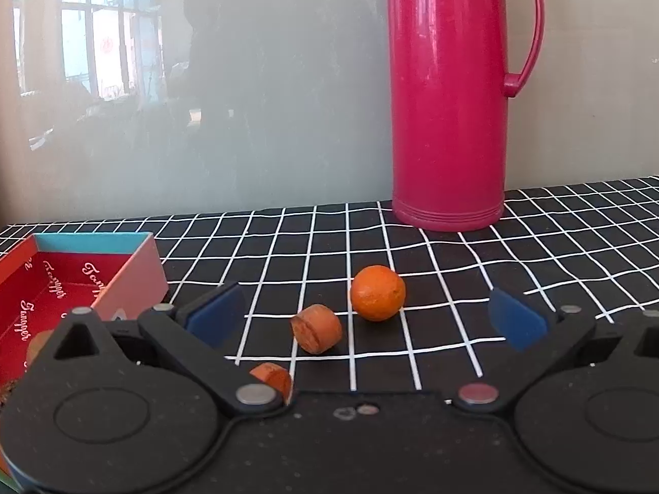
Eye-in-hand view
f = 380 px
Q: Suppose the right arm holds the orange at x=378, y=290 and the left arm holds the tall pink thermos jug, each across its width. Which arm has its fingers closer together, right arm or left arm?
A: right arm
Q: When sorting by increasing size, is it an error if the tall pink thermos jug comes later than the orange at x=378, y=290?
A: no
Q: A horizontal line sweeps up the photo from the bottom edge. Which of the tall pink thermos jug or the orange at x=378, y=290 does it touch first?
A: the orange
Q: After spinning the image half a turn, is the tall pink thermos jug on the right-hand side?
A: no
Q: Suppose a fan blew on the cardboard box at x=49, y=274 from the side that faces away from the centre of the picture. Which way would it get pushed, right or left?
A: right
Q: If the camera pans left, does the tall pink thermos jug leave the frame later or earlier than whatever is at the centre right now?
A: earlier
